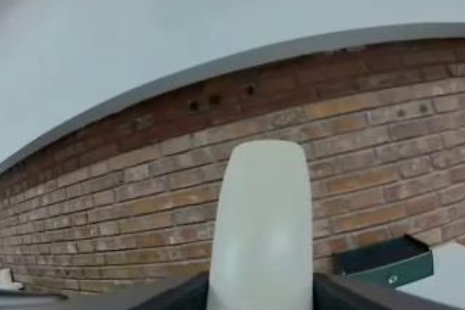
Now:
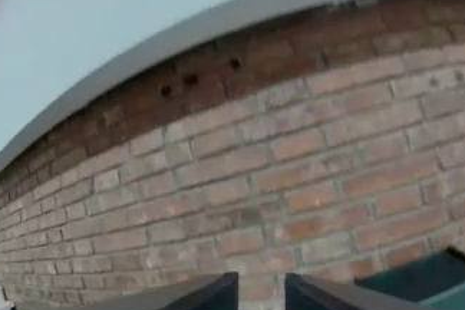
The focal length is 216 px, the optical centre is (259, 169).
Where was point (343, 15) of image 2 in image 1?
[337, 57]
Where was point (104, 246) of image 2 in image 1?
[130, 227]
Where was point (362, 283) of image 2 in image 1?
[338, 256]
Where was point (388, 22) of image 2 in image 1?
[370, 63]
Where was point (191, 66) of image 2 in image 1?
[216, 88]
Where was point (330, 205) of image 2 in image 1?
[316, 199]
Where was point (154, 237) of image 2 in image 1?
[177, 219]
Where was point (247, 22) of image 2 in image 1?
[263, 60]
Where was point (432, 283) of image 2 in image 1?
[387, 258]
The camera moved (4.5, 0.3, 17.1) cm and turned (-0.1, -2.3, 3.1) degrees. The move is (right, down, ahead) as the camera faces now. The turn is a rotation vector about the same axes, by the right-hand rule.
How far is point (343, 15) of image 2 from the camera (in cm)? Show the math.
Match in image 1: (337, 57)
Lens distortion: too large to triangulate
Estimated depth ≈ 44.6 cm
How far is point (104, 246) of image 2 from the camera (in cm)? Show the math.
Match in image 1: (130, 227)
Lens distortion: too large to triangulate
Estimated depth ≈ 55.7 cm
